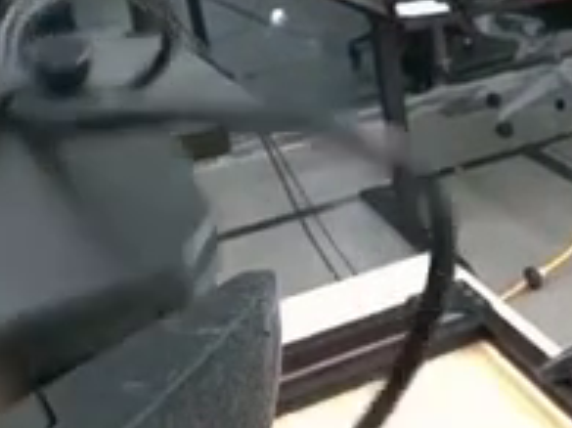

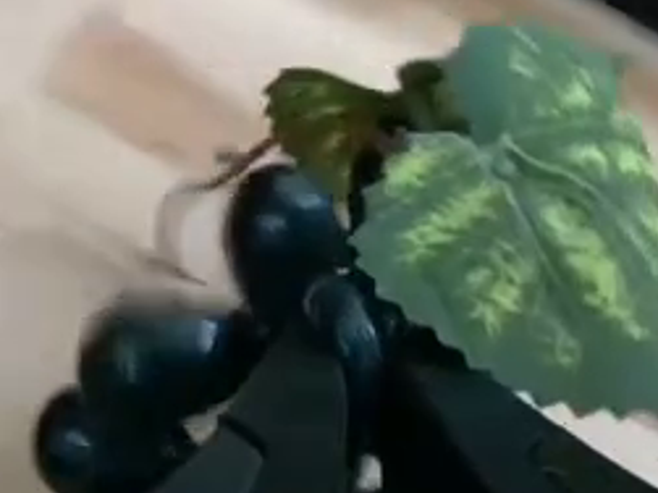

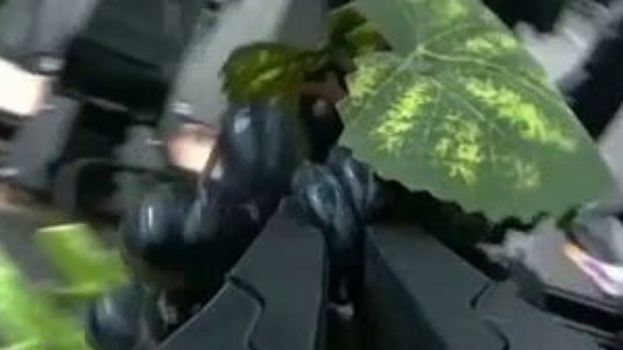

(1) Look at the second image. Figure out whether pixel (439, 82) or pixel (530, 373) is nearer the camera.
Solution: pixel (530, 373)
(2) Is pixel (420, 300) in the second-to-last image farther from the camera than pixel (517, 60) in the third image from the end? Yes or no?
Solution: no
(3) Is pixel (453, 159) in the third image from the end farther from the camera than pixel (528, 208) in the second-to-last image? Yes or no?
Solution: yes
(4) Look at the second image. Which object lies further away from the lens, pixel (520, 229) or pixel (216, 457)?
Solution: pixel (520, 229)
